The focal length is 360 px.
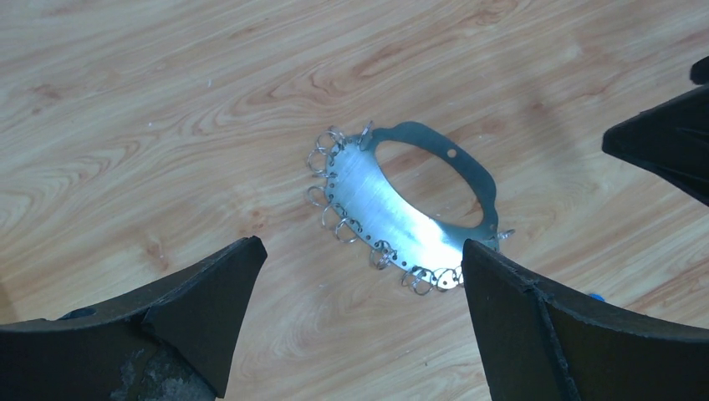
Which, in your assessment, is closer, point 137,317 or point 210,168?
point 137,317

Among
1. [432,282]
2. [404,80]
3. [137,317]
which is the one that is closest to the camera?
[137,317]

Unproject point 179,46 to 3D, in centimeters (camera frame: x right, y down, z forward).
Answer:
(-16.8, -14.6, 33.2)

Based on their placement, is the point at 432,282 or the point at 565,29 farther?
the point at 565,29

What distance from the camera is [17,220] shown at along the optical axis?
308mm

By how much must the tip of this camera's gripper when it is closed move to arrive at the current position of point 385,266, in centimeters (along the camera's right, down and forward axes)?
(2.2, 3.6, 15.9)

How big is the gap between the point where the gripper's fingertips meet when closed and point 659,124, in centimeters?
14.0

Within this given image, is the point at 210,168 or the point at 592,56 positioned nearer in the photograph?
the point at 210,168

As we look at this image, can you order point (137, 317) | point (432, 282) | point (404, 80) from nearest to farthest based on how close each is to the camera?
1. point (137, 317)
2. point (432, 282)
3. point (404, 80)

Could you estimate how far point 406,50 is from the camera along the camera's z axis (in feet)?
1.107

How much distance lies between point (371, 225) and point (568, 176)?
0.604 feet

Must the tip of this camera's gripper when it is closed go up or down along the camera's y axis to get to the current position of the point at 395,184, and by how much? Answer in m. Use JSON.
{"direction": "up", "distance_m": 0.035}

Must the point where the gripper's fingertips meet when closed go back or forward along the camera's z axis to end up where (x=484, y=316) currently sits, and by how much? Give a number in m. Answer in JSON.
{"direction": "back", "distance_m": 0.027}

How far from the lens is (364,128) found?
32.5 cm

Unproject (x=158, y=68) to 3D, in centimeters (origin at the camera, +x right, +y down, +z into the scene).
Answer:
(-18.6, -12.4, 32.9)

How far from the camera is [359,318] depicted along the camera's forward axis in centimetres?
30.4

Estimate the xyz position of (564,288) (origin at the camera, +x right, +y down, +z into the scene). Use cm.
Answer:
(5.4, 2.3, 9.6)

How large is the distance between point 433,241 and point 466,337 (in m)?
0.085

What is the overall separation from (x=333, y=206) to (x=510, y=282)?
22.4 cm

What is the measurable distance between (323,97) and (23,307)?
0.310 metres

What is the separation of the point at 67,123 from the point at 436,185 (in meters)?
0.334

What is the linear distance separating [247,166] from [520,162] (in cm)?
24.5

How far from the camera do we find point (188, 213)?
31.2 cm

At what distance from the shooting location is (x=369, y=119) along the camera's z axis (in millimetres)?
327

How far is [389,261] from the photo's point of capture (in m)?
0.310

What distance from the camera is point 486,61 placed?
1.109ft

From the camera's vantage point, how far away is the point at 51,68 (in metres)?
0.326
